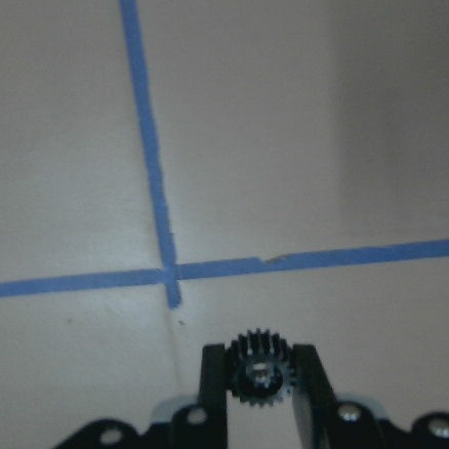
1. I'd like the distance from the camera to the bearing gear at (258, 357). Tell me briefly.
From the lens, the bearing gear at (258, 357) is about 5.8 inches away.
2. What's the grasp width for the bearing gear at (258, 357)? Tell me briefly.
The bearing gear at (258, 357) is roughly 0.8 inches across.
